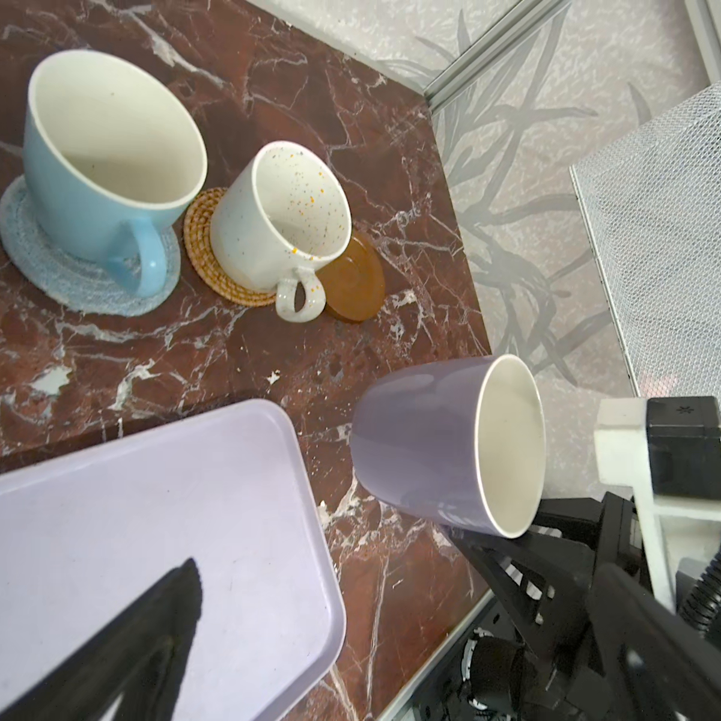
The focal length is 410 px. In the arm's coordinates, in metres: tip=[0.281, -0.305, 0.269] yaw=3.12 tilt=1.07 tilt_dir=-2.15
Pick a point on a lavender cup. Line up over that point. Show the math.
Lavender cup: at (446, 441)
Spot straight below the gripper: (111, 554)
Offset right in the picture ≈ 0.081 m
Offset up in the picture ≈ 0.050 m
Picture right, in the arm's axes = (cos(yaw), sin(yaw)) = (cos(3.12), sin(3.12)) = (-1.000, 0.022)
Picture up, in the arm's axes = (-sin(yaw), cos(yaw)) = (-0.022, -1.000)
Move = offset right * picture right + offset up * picture up = 0.081 * (-1.000, 0.022) + 0.050 * (-0.022, -1.000) = (-0.082, -0.048) m
Target = tip + move = (0.281, -0.305) + (-0.082, -0.048) = (0.199, -0.353) m
Length of the move = sqrt((-0.082)^2 + (-0.048)^2) = 0.095 m
Lined up before the move (within 0.02 m)? 0.095 >= 0.02, so no
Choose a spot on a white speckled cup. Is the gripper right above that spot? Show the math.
White speckled cup: at (285, 184)
Spot straight below the gripper: (111, 554)
Offset right in the picture ≈ 0.057 m
Offset up in the picture ≈ 0.277 m
Picture right, in the arm's axes = (cos(yaw), sin(yaw)) = (cos(3.12), sin(3.12)) = (-1.000, 0.022)
Picture up, in the arm's axes = (-sin(yaw), cos(yaw)) = (-0.022, -1.000)
Move = offset right * picture right + offset up * picture up = 0.057 * (-1.000, 0.022) + 0.277 * (-0.022, -1.000) = (-0.063, -0.276) m
Target = tip + move = (0.281, -0.305) + (-0.063, -0.276) = (0.218, -0.581) m
Length of the move = sqrt((-0.063)^2 + (-0.276)^2) = 0.283 m
Lined up (within 0.02 m)? 0.283 >= 0.02, so no
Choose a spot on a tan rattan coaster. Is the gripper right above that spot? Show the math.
Tan rattan coaster: at (197, 219)
Spot straight below the gripper: (111, 554)
Offset right in the picture ≈ 0.009 m
Offset up in the picture ≈ 0.249 m
Picture right, in the arm's axes = (cos(yaw), sin(yaw)) = (cos(3.12), sin(3.12)) = (-1.000, 0.022)
Picture up, in the arm's axes = (-sin(yaw), cos(yaw)) = (-0.022, -1.000)
Move = offset right * picture right + offset up * picture up = 0.009 * (-1.000, 0.022) + 0.249 * (-0.022, -1.000) = (-0.014, -0.249) m
Target = tip + move = (0.281, -0.305) + (-0.014, -0.249) = (0.267, -0.554) m
Length of the move = sqrt((-0.014)^2 + (-0.249)^2) = 0.249 m
Lined up (within 0.02 m)? 0.249 >= 0.02, so no
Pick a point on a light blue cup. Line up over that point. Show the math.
Light blue cup: at (113, 143)
Spot straight below the gripper: (111, 554)
Offset right in the picture ≈ -0.063 m
Offset up in the picture ≈ 0.237 m
Picture right, in the arm's axes = (cos(yaw), sin(yaw)) = (cos(3.12), sin(3.12)) = (-1.000, 0.022)
Picture up, in the arm's axes = (-sin(yaw), cos(yaw)) = (-0.022, -1.000)
Move = offset right * picture right + offset up * picture up = -0.063 * (-1.000, 0.022) + 0.237 * (-0.022, -1.000) = (0.058, -0.238) m
Target = tip + move = (0.281, -0.305) + (0.058, -0.238) = (0.339, -0.543) m
Length of the move = sqrt(0.058^2 + (-0.238)^2) = 0.245 m
Lined up before the move (within 0.02 m)? 0.245 >= 0.02, so no
